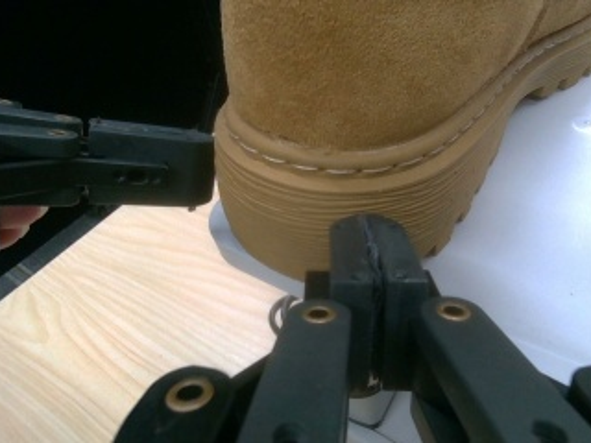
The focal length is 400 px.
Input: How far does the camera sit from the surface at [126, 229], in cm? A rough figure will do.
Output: 44 centimeters, roughly.
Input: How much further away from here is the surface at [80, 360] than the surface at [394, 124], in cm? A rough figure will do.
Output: The surface at [80, 360] is 23 centimeters farther back.
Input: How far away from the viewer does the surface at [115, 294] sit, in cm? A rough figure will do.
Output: Depth: 38 centimeters.
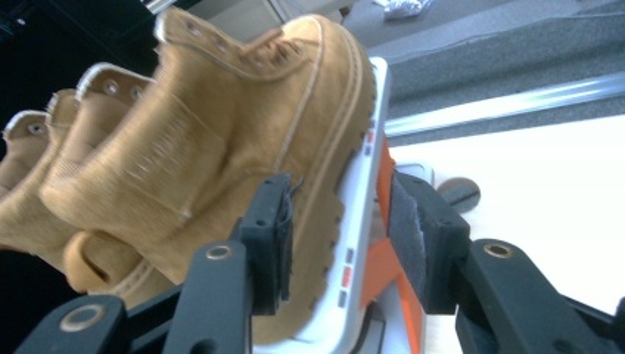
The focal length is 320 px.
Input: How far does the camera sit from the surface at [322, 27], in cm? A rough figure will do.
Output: 23 centimeters, roughly.
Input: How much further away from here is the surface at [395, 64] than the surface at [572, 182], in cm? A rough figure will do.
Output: The surface at [395, 64] is 125 centimeters farther back.
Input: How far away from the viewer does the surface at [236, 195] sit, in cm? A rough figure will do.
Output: Depth: 20 centimeters.
